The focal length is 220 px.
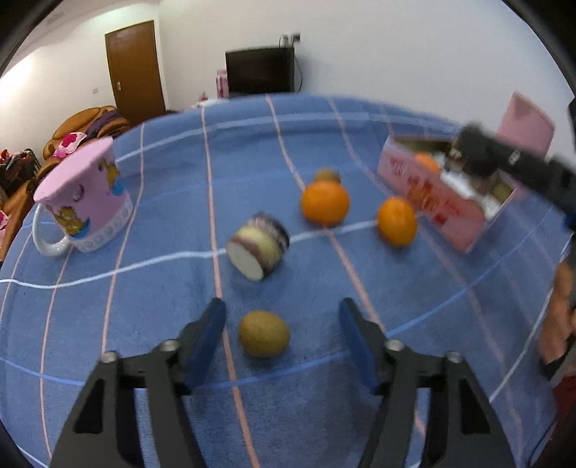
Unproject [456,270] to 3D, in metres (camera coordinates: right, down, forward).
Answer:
(0.150, 0.021, 0.145)

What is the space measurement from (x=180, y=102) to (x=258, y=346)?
386.2 cm

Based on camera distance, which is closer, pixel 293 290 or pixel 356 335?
pixel 356 335

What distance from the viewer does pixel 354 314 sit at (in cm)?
9.7

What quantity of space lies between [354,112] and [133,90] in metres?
4.142

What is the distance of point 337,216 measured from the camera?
168 millimetres

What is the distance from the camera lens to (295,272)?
14.8 centimetres

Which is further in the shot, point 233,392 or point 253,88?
point 253,88

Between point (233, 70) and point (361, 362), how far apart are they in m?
2.099

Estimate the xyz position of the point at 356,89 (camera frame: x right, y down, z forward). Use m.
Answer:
(0.458, -0.966, 1.046)

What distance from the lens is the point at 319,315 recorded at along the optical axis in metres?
0.128

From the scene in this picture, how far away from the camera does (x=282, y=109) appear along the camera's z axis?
9.90 inches

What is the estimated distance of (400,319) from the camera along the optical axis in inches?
4.80

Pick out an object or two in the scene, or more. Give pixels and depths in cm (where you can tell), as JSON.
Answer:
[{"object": "pink cartoon mug", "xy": [86, 202]}, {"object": "green-brown kiwi", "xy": [264, 333], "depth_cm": 9.6}]

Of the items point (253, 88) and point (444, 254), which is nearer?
point (444, 254)

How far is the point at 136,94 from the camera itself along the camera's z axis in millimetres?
2459

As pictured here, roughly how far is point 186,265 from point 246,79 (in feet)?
6.152

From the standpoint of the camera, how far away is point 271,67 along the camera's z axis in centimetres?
118.3
